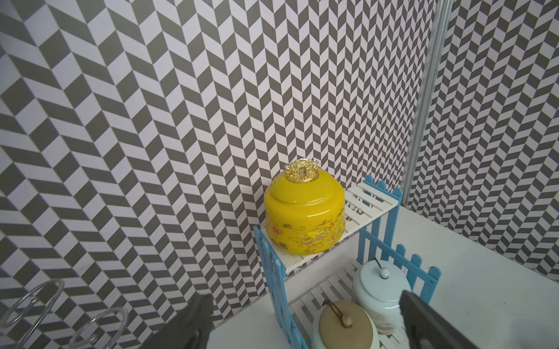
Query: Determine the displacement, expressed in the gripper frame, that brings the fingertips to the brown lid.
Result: Right 74 millimeters; down 295 millimeters; forward 137 millimeters
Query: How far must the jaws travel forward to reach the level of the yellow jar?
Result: About 169 millimeters
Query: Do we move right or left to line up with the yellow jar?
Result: Right
